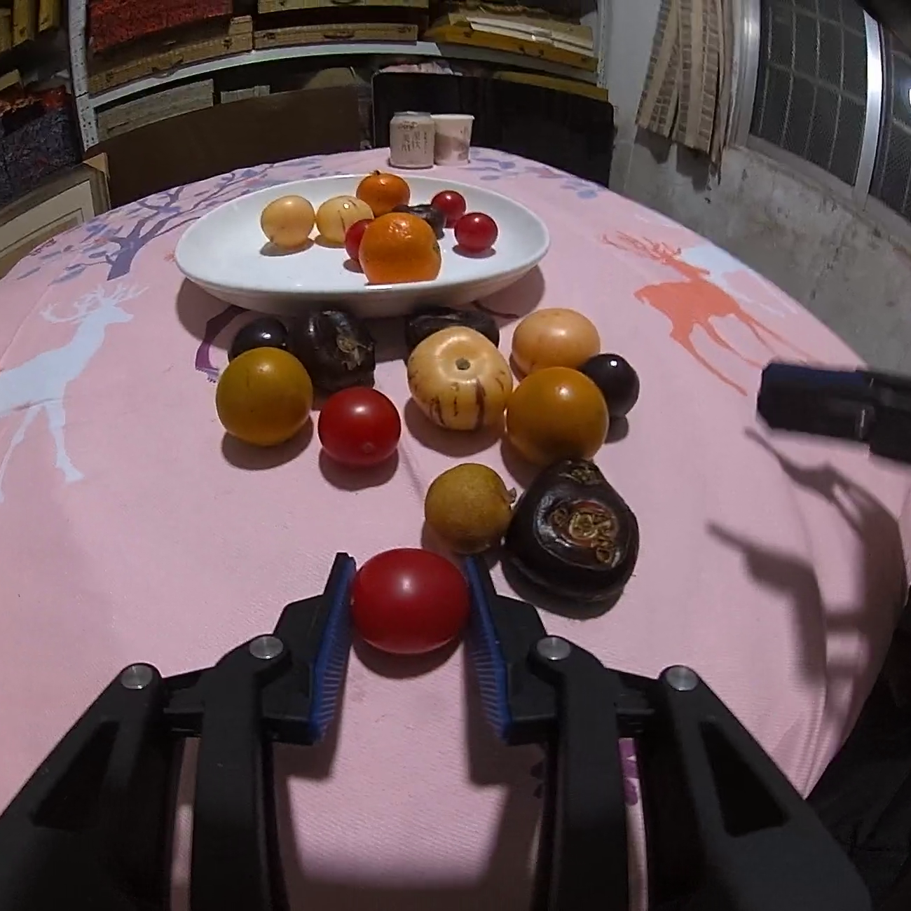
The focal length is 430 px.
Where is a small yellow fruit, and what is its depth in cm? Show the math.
Location: (469, 509)
Edge pixels: (438, 476), (500, 540)
Apparent size = √((500 - 438)² + (540 - 476)²) = 89 px
Physical size ≈ 2.7 cm
Depth = focal length · physical size / apparent size = 430 · 2.7 / 89 = 13.0 cm
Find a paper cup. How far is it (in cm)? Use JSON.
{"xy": [453, 139], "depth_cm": 51.3}
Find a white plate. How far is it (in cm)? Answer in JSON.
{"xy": [247, 263], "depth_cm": 26.5}
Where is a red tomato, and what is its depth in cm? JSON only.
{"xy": [409, 601], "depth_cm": 9.9}
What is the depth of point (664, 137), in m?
1.07
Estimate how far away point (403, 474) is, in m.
0.16
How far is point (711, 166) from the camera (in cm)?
96.8
